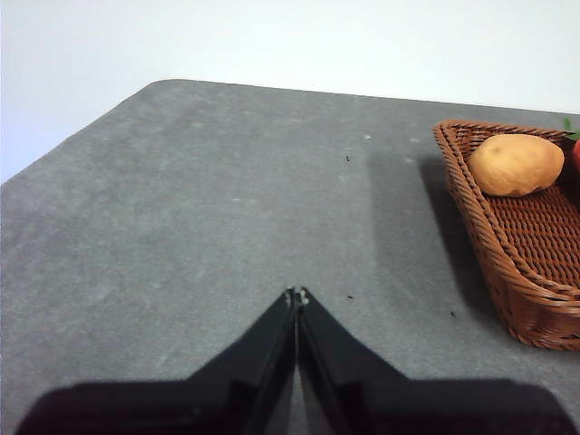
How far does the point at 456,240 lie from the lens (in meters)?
0.38

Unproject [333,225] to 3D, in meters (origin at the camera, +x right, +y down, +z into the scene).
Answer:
(0.035, 0.007, 0.392)

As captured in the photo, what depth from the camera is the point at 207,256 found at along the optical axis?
13.39 inches

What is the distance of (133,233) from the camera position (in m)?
0.36

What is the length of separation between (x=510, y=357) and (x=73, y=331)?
0.29 meters

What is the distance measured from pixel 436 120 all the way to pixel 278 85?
0.29m

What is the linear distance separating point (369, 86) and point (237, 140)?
31.9cm

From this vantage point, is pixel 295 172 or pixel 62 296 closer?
pixel 62 296

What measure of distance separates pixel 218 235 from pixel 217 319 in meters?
0.10

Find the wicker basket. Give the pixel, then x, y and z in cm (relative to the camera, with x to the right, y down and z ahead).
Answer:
[520, 264], at (13.5, 2.8, 25.0)

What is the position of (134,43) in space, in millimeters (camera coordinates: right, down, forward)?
(-286, -307, 729)

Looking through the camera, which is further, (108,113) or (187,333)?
(108,113)

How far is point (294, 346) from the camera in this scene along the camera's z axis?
11.6 cm

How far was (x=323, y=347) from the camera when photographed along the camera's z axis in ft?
0.30

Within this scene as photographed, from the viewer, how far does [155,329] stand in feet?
0.90

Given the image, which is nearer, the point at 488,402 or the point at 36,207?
the point at 488,402

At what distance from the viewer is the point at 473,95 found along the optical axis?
741 millimetres

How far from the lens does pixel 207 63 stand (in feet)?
2.43
